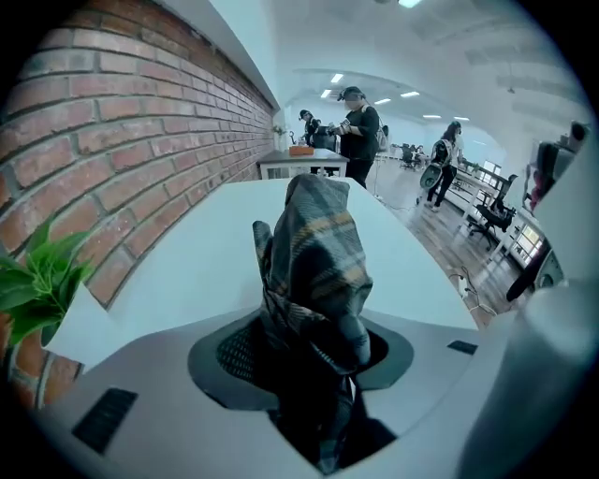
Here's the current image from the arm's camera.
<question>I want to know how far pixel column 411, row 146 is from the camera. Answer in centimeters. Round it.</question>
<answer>368</answer>
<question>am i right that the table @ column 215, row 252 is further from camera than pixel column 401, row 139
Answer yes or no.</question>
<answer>No</answer>
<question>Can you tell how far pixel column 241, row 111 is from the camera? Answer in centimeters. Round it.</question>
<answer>77</answer>
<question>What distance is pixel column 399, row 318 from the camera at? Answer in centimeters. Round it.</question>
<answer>15</answer>
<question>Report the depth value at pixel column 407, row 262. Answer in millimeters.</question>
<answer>218</answer>
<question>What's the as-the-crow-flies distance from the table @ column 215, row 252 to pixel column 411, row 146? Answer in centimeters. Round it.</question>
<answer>627</answer>
